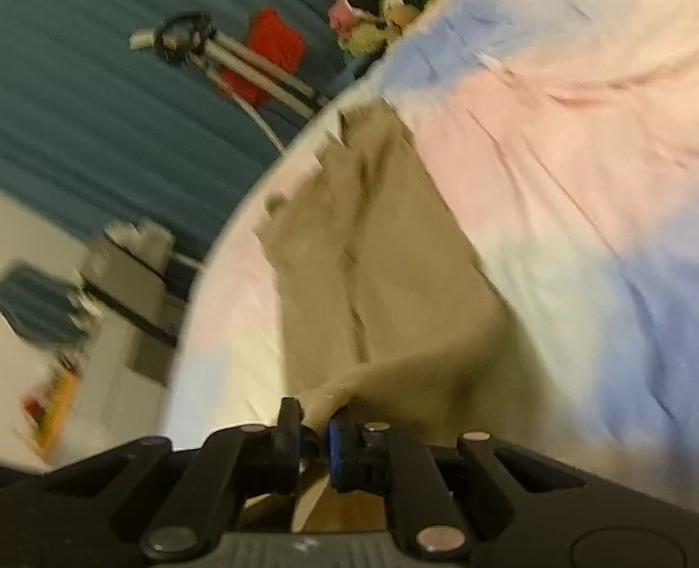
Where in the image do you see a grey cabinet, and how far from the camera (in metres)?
(133, 291), 1.553 metres

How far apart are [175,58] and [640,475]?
1284 millimetres

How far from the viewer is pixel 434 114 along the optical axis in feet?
1.724

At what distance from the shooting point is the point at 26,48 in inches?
57.68

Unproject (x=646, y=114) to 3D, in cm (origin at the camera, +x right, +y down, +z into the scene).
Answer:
(22.7, -12.8, 27.7)

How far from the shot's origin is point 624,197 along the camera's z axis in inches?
10.69

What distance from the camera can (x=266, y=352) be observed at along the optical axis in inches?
22.81

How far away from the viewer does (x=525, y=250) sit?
327mm

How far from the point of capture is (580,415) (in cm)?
23.2

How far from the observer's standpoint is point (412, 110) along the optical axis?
0.570 m

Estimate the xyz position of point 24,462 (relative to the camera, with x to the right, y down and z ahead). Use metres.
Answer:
(-1.194, 0.661, 1.296)

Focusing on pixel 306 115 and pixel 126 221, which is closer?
pixel 306 115

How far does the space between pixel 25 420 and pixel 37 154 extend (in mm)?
1281

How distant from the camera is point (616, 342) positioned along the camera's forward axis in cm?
23.4

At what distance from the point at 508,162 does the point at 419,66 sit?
29.8 centimetres

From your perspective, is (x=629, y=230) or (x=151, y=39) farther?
(x=151, y=39)

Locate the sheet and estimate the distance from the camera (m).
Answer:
(609, 131), 0.302 m

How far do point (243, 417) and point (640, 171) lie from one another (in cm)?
49.8

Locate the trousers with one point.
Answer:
[380,260]
